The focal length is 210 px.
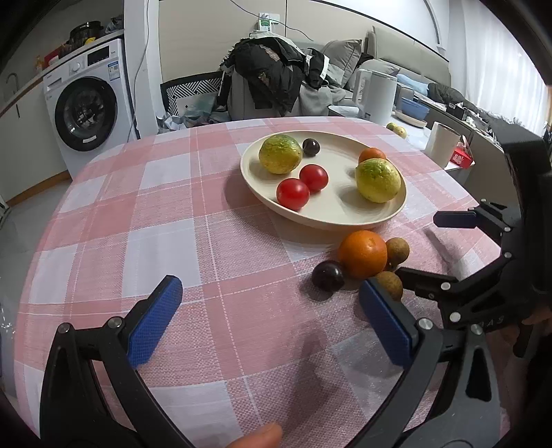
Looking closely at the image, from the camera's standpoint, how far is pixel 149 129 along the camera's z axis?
1158mm

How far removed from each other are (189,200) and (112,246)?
0.106 meters

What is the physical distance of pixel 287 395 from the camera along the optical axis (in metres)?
0.101

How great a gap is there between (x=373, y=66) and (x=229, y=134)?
1.628 metres

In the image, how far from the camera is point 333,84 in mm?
1129

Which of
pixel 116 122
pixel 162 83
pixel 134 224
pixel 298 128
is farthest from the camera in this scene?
pixel 162 83

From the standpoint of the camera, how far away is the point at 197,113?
59.01 inches

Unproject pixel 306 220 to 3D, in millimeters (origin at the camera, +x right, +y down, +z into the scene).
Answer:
(31, 3, 185)

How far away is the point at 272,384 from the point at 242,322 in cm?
5.1

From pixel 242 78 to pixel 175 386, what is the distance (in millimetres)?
1232

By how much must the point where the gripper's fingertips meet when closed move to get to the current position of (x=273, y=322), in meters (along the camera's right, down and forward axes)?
(0.002, 0.042, 0.010)

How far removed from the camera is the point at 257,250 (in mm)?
188

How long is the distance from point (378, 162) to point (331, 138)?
0.414ft

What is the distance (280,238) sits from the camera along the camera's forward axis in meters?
0.198

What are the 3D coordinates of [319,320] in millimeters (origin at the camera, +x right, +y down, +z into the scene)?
(36, 77, 141)

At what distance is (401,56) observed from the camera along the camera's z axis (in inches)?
64.91

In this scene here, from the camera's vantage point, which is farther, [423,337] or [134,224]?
[134,224]

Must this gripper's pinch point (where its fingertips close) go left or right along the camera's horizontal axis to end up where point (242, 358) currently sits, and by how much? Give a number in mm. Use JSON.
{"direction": "left", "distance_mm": 19}

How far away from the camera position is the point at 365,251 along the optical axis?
0.153 m

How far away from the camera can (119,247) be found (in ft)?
0.599

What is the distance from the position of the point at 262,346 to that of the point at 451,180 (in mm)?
419

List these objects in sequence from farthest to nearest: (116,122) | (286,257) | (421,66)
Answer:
(421,66) > (116,122) > (286,257)

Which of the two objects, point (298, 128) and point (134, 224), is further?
point (298, 128)

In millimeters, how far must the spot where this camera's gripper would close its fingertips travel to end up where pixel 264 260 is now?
51

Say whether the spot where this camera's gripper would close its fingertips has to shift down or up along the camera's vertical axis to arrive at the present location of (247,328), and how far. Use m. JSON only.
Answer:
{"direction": "down", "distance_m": 0.045}

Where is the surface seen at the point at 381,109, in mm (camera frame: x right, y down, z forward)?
(447, -435, 695)

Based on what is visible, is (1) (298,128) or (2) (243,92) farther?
(2) (243,92)
